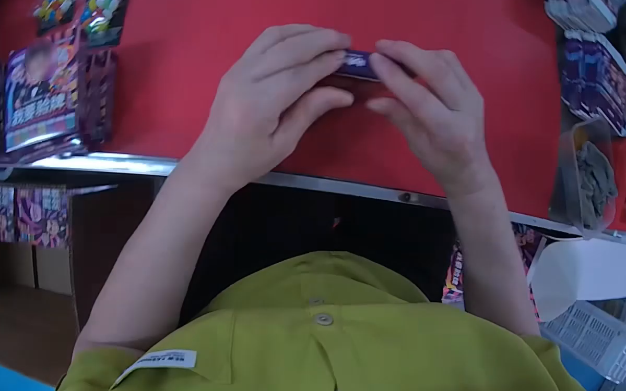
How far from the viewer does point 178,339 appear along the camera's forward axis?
0.167 m

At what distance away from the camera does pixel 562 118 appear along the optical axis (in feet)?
1.165

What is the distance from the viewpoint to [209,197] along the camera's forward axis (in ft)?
0.717

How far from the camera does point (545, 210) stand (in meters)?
0.343

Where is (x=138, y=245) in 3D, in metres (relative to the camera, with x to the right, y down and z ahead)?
(-0.144, 0.039, 0.235)

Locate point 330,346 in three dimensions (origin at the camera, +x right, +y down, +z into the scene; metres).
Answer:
(0.012, 0.090, 0.177)

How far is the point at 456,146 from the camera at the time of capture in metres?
0.206

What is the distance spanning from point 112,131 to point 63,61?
10.3 centimetres

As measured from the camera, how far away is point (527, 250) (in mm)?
634

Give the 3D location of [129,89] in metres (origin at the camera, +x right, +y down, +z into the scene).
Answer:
(-0.184, -0.114, 0.276)

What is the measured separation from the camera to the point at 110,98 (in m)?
0.264

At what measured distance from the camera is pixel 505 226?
0.837 feet

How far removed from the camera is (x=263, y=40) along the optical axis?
19.2 centimetres

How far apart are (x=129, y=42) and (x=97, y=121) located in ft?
0.305
